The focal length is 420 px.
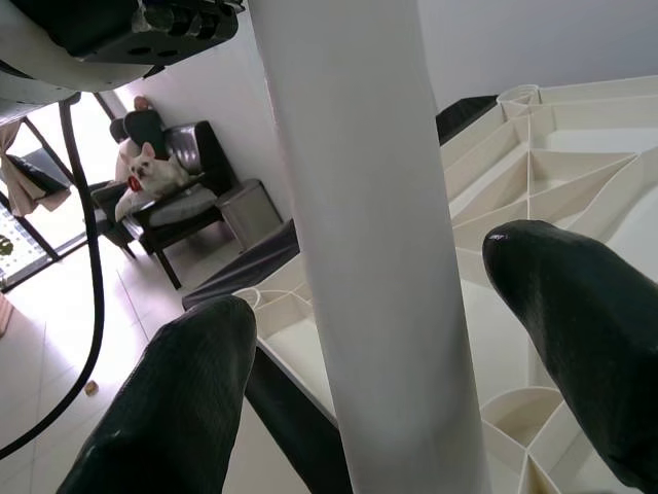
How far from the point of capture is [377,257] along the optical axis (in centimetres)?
8.5

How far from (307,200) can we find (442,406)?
0.052m

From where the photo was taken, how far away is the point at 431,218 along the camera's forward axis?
0.089 meters

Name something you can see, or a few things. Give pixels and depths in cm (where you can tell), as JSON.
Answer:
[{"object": "sofa", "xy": [183, 210]}, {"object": "leg", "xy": [380, 257], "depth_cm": 8.5}]

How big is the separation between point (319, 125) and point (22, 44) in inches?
3.74

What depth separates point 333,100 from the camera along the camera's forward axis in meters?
0.082

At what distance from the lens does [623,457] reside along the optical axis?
63 mm

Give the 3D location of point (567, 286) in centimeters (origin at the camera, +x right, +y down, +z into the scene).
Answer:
(4.1, 0.8, 7.1)

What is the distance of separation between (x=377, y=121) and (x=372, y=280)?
0.032 m

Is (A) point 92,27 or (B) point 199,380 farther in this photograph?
(A) point 92,27

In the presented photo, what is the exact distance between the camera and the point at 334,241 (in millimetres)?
87

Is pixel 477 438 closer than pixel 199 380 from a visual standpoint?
No

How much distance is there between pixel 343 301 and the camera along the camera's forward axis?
8.9 cm

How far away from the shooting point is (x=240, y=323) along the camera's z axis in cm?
9.1

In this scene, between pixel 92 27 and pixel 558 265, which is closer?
pixel 558 265

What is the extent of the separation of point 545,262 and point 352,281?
0.122 feet

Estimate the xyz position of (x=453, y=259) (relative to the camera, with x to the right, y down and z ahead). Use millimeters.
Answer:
(28, 4, 94)

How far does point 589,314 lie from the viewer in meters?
0.065
